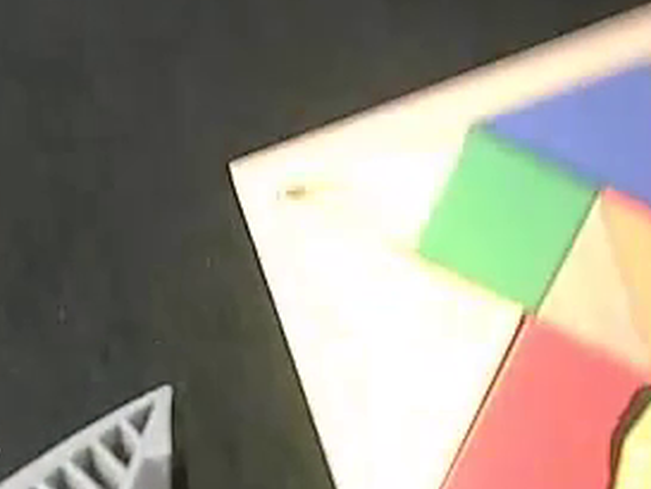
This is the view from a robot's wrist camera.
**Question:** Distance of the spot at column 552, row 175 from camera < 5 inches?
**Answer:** no

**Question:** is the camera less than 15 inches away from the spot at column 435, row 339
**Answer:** yes

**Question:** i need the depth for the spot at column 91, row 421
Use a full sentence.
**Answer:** From the look of it, the spot at column 91, row 421 is 11.2 inches from the camera.

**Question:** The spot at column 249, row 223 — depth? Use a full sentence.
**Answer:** The z-distance from the camera to the spot at column 249, row 223 is 11.2 inches.

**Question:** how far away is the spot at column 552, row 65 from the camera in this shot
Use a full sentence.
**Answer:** The distance from the camera to the spot at column 552, row 65 comes out to 11.2 inches.

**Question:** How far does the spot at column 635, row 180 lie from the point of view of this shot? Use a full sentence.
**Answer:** The distance between the lens and the spot at column 635, row 180 is 11.2 inches.

